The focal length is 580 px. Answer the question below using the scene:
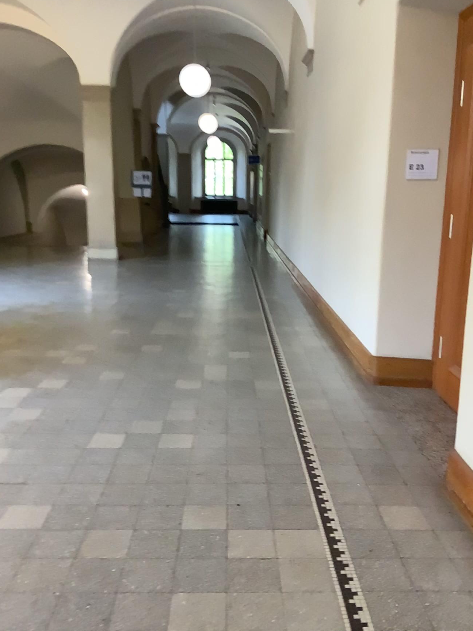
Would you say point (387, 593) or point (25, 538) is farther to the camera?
point (25, 538)

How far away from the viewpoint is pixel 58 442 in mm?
3318

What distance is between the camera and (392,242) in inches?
167

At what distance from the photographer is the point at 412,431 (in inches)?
139

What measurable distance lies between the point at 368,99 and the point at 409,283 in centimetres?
146

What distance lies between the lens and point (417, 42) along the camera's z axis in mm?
3950

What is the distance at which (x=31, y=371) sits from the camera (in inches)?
176

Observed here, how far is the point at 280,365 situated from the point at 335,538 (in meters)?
2.27

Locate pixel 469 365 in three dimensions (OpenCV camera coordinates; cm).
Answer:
(106, 23, 265)

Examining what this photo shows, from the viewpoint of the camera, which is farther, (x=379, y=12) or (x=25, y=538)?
(x=379, y=12)

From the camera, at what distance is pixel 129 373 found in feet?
14.6

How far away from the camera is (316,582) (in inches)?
85.8

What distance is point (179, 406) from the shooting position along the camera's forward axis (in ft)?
12.7

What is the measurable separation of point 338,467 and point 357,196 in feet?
8.01

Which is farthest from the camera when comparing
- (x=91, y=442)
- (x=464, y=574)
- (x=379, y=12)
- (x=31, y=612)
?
(x=379, y=12)

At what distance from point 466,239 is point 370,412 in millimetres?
1279

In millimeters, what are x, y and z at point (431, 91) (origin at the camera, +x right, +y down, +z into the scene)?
(1357, -1558, 4011)

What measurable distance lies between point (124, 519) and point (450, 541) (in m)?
1.39

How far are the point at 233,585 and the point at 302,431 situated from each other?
56.5 inches

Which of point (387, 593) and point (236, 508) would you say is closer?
point (387, 593)

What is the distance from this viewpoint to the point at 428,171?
4111 millimetres

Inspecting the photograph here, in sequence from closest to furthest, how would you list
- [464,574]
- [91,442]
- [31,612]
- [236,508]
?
[31,612], [464,574], [236,508], [91,442]

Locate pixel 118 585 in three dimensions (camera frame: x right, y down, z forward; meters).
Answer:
(-0.43, 0.99, 2.16)
